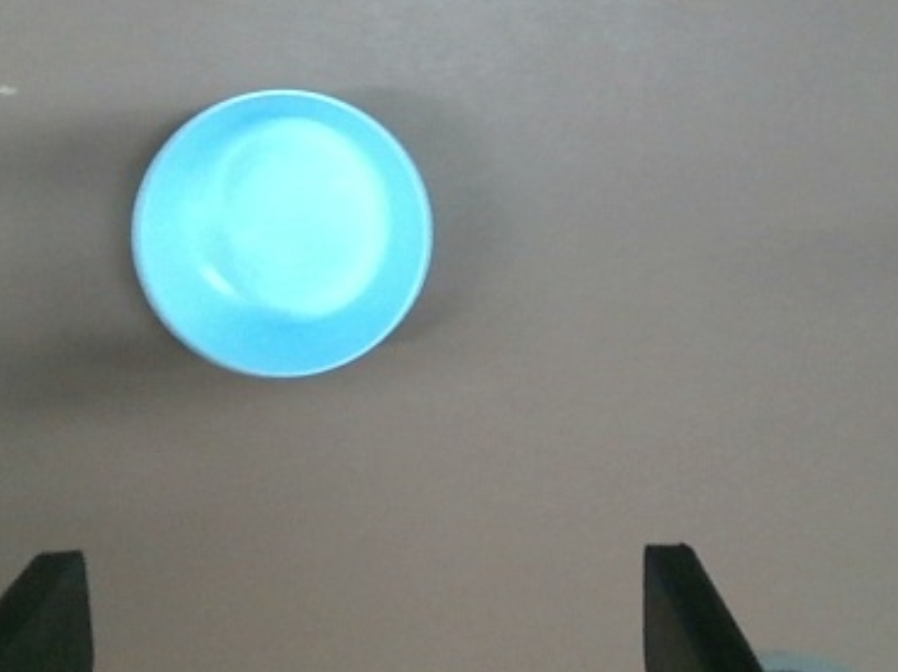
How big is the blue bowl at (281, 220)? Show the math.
Physical size ~ 12.9 cm
Edges: (132, 233), (431, 233)
Size in the image = 431 - 132 = 299 px
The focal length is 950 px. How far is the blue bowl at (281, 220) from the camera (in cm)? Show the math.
Distance = focal length * physical size / size in the image = 950 * 12.9 / 299 = 41.0 cm
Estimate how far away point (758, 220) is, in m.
0.458
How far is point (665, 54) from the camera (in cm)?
44.1
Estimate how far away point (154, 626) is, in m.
0.451
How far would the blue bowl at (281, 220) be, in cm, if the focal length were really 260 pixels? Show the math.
Distance = focal length * physical size / size in the image = 260 * 12.9 / 299 = 11.2 cm
